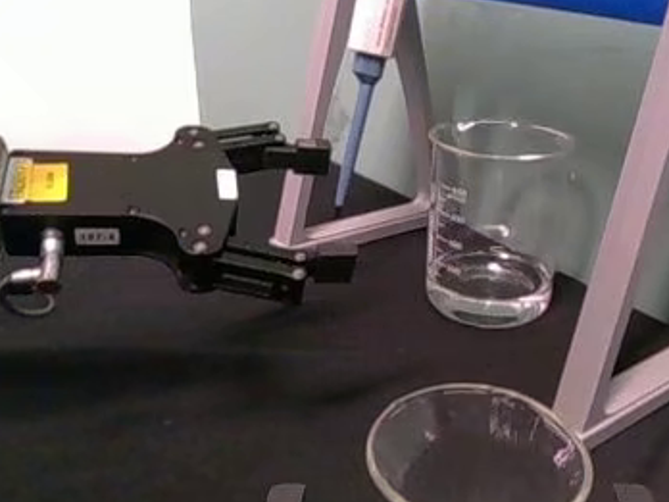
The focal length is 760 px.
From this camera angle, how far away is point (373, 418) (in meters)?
0.40

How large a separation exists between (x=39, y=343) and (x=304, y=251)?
0.22m

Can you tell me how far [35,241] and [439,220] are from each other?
0.24 metres

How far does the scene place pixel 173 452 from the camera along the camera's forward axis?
1.249ft

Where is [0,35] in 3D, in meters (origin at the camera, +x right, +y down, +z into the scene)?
(-0.396, -0.258, 0.961)

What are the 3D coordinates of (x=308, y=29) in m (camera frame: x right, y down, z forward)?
(-0.026, -0.234, 0.813)

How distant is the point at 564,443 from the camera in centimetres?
16.1

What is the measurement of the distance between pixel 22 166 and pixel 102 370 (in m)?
0.15

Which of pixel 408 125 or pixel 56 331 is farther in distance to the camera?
pixel 408 125

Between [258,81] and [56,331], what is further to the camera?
[258,81]

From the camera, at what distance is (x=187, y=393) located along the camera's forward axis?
42.7 cm

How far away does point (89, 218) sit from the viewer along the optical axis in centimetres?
33.0

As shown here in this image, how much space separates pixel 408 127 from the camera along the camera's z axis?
636 millimetres

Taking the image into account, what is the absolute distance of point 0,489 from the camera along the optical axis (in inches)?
14.20

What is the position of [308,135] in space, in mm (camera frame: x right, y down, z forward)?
(-18, -84, 559)

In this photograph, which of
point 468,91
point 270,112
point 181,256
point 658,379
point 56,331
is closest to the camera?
point 181,256

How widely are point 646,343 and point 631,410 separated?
105 mm

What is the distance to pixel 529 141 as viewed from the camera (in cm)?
51.3

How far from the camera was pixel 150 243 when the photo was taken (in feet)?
1.12

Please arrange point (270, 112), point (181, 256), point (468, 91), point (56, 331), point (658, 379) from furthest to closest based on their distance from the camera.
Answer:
point (270, 112)
point (468, 91)
point (56, 331)
point (658, 379)
point (181, 256)

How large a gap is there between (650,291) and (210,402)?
0.30m

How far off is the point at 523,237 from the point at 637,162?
0.14m

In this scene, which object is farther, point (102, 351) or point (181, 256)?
point (102, 351)
